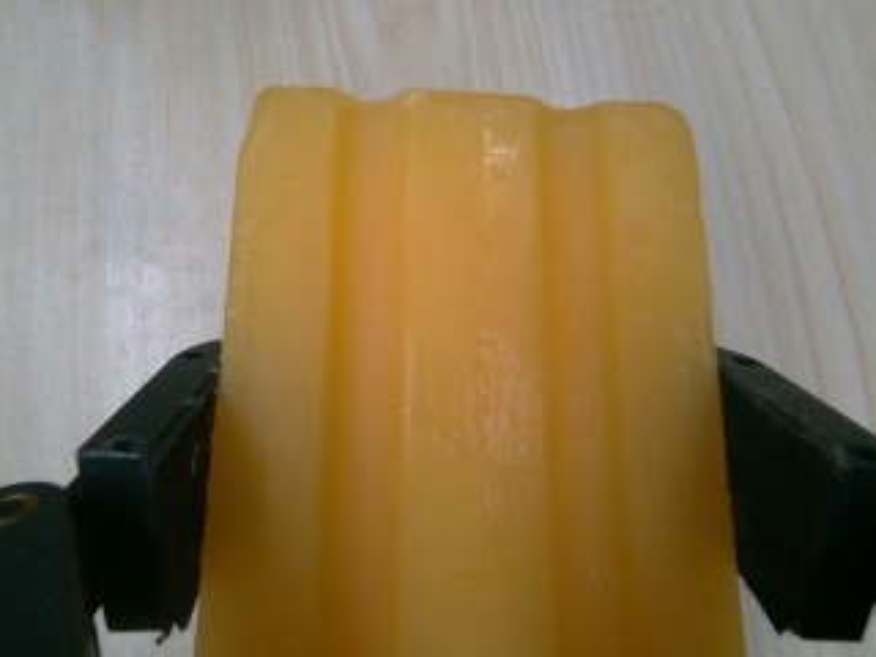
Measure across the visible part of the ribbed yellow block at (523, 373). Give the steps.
Real span: about 6.5 cm
Edges: (223, 373), (715, 373)
Span in the image = 715 - 223 = 492 px
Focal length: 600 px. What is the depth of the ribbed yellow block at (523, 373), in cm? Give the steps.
Depth = focal length * real span / span in the image = 600 * 6.5 / 492 = 7.9 cm
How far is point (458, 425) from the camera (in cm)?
7.5
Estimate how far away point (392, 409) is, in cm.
7.6
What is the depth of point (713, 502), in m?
0.076
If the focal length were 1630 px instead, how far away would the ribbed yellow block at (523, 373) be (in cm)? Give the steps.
Depth = focal length * real span / span in the image = 1630 * 6.5 / 492 = 21.5 cm
